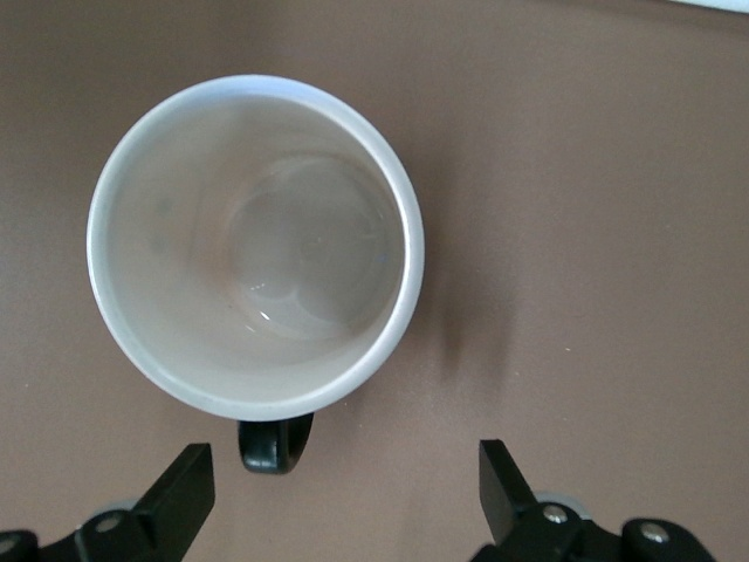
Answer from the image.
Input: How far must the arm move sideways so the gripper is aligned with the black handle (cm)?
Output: 2.1 left
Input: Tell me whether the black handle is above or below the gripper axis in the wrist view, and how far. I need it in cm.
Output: 1.4 up
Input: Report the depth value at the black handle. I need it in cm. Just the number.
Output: 13.7
